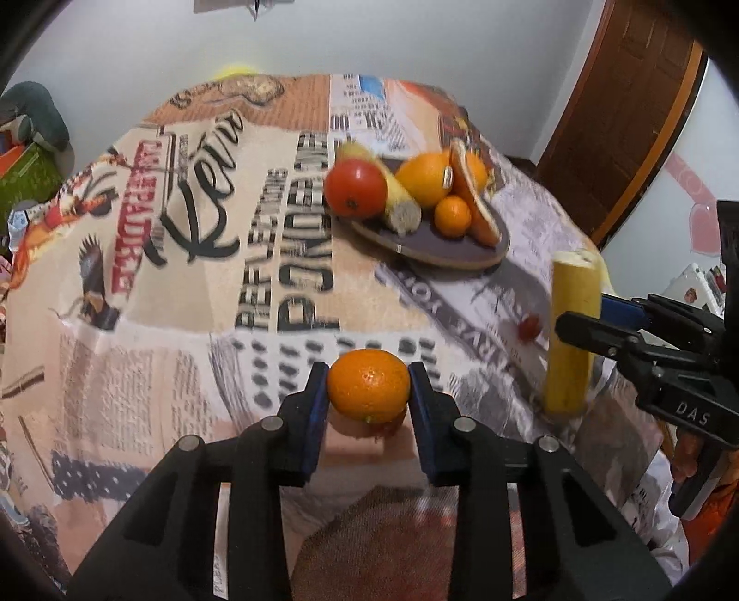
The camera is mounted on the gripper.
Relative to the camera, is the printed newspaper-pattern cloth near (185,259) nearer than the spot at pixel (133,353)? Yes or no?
no

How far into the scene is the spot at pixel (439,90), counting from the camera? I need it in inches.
21

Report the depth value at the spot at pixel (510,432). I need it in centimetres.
15

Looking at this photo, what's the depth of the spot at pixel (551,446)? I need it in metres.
0.06

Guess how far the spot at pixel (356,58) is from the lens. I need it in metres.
0.95

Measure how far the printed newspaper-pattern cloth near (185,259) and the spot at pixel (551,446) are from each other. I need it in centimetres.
25

